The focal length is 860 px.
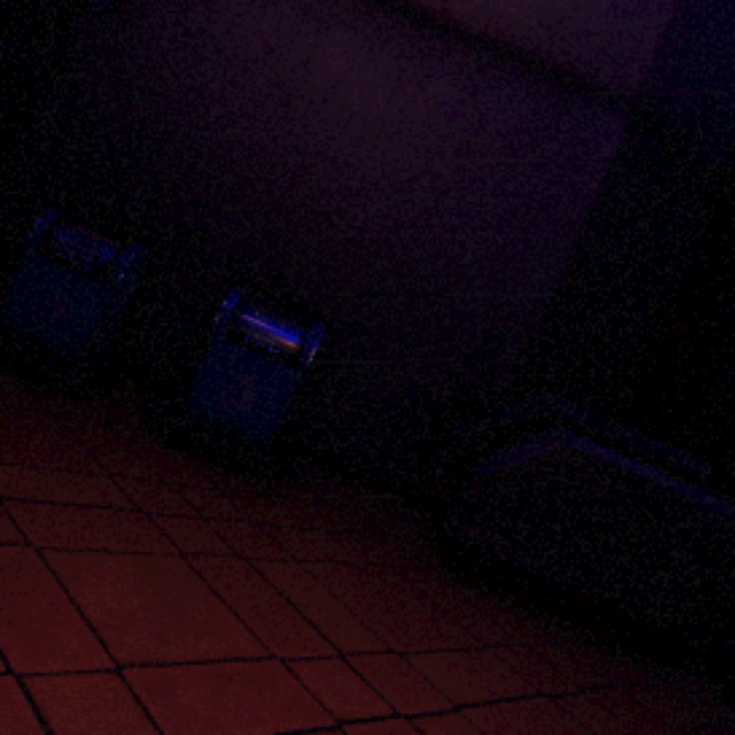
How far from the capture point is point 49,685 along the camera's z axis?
329cm

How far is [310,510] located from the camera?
652 cm

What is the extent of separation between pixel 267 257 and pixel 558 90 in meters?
3.07

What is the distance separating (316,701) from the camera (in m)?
4.06

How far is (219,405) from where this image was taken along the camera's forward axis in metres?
6.89

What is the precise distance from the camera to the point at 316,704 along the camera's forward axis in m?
4.03

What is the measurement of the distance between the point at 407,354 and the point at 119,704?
195 inches

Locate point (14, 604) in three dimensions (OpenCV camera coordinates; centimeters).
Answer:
(-144, 92, 365)

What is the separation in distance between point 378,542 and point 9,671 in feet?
11.6

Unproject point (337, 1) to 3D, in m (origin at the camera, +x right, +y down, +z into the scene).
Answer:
(-0.28, -3.40, 7.48)

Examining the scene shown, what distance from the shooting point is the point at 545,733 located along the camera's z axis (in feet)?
15.8

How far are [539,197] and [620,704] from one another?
412cm

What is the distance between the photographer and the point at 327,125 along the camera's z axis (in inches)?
301

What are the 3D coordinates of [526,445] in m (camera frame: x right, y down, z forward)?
(1.14, 0.50, 6.53)

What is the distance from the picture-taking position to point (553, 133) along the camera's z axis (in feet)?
25.2

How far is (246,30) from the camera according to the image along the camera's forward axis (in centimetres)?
750
